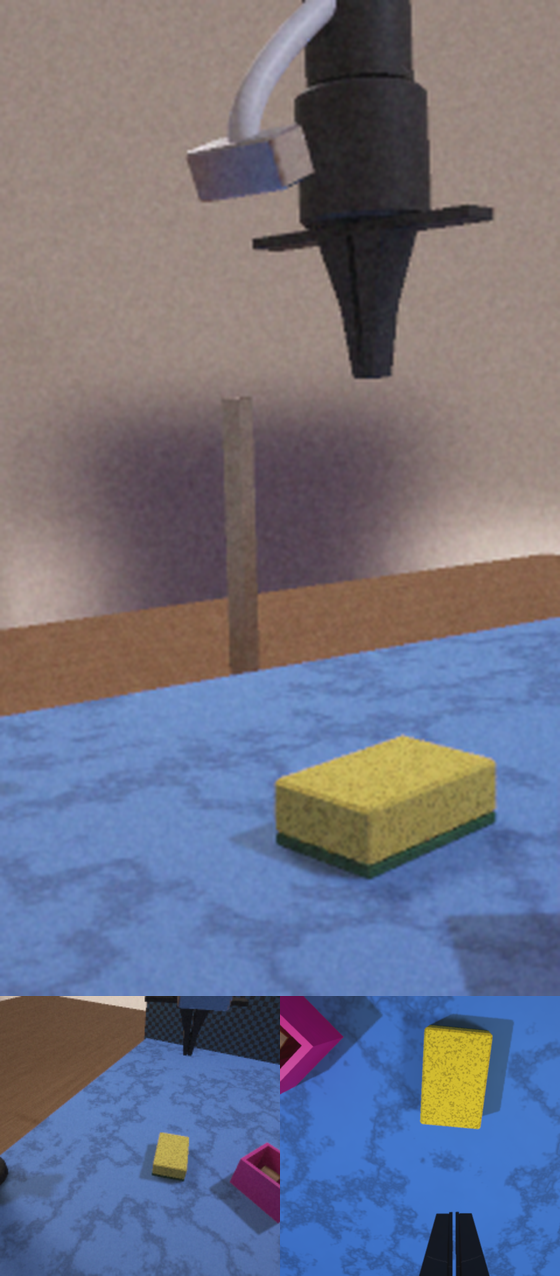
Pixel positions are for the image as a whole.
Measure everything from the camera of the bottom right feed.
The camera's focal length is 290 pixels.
Prompt: For alignment with the bin, how should the TCP move across and up or down in its own frame? A rough figure will do.
Response: left 136mm and up 60mm

Prompt: The sponge seen at (454, 1075) sideways from the fingers: how far? A rough figure will do.
Response: right 1mm

Prompt: Along the gripper's pointing direction, would the bin lie beyond a 120mm advance? (yes/no)
Response: yes

